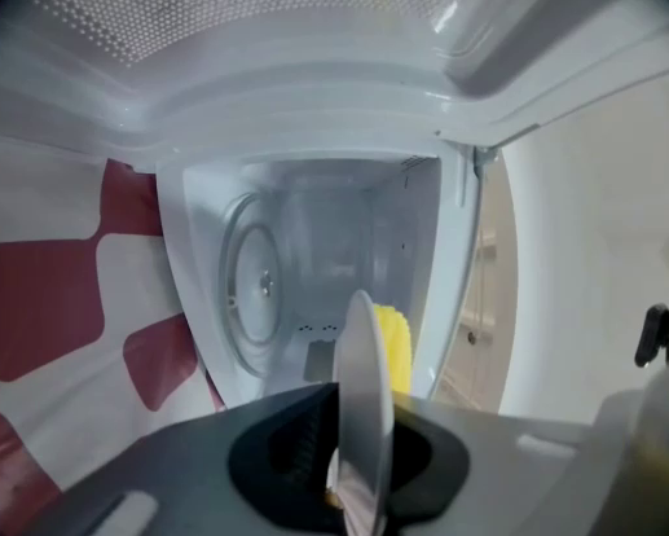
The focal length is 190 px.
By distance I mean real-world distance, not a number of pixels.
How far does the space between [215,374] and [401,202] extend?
271mm

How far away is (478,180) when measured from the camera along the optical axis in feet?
0.380

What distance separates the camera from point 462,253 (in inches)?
5.18

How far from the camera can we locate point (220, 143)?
3.79 inches

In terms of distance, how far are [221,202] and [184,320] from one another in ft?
0.386

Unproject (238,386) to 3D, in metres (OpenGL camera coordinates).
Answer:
(-0.103, -0.125, -0.174)

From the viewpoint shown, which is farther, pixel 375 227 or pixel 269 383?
pixel 375 227

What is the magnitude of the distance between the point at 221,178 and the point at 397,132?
0.148m

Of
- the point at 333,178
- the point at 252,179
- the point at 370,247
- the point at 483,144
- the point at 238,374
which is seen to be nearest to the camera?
the point at 483,144

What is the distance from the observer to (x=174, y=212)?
0.121m

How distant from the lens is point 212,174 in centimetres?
14.1

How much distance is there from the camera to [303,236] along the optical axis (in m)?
0.388

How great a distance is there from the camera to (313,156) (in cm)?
12.6

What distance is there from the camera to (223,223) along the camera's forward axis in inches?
6.47

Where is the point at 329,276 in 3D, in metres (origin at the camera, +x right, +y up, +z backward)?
(-0.011, -0.018, -0.411)

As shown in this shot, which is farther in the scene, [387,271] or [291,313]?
[291,313]

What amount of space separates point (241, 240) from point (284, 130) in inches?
5.31
